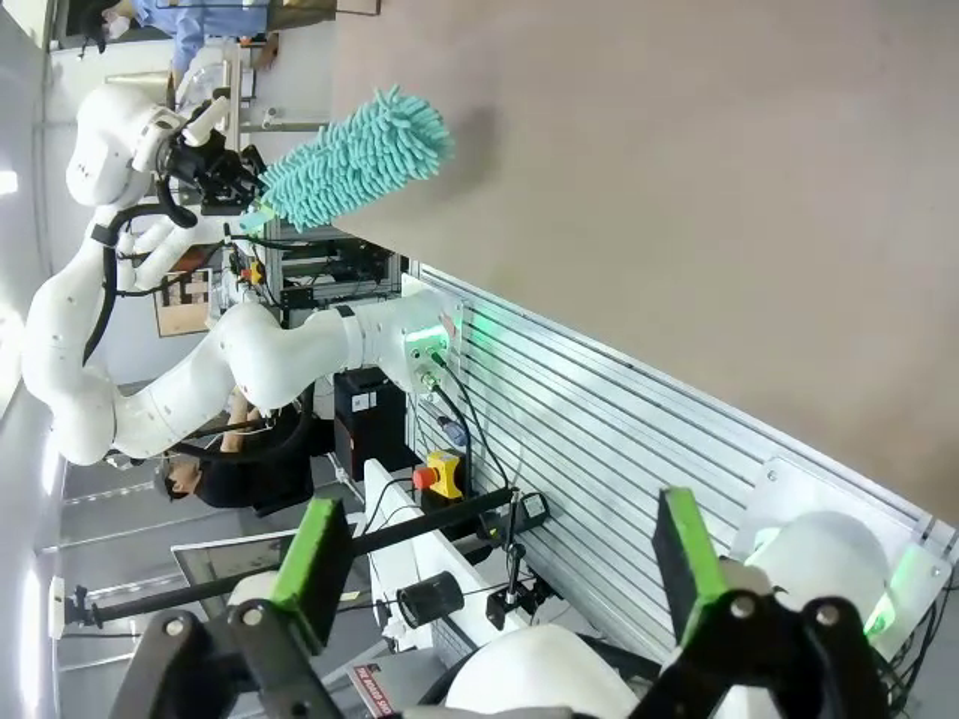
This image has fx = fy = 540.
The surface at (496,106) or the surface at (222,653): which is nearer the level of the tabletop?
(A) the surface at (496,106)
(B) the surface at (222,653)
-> A
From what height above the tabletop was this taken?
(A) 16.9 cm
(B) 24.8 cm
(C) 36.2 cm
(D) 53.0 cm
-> C
